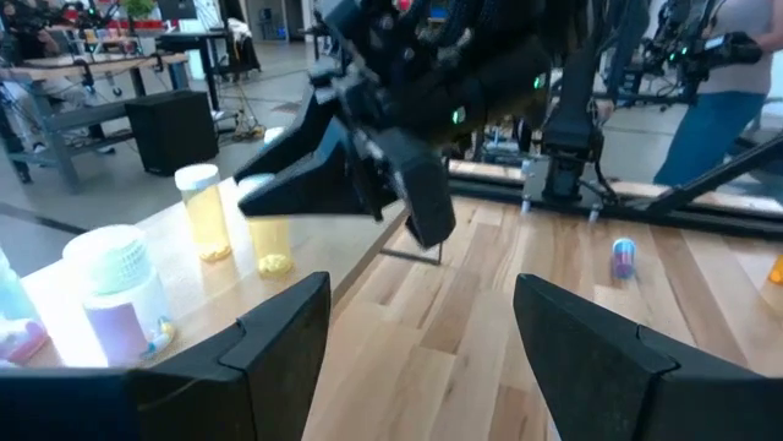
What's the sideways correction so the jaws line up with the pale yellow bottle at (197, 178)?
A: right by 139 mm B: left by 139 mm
B
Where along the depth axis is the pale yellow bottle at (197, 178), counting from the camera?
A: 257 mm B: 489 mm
A
